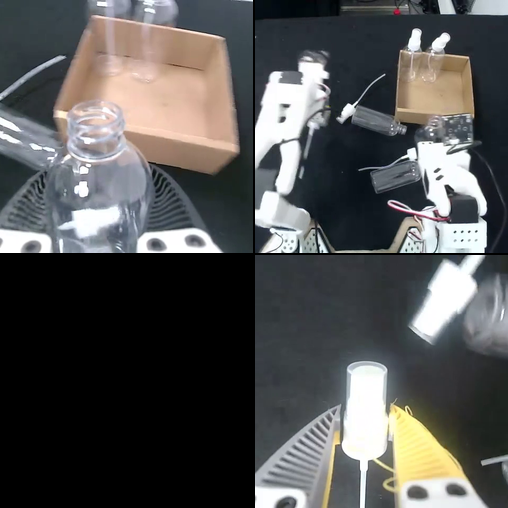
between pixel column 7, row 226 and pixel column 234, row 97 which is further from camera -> Pixel column 234, row 97
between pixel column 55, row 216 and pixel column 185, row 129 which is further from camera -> Pixel column 185, row 129
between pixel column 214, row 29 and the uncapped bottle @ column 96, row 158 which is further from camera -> Pixel column 214, row 29
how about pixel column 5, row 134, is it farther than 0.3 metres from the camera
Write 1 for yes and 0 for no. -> 0
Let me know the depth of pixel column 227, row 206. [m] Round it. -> Approximately 0.23 metres
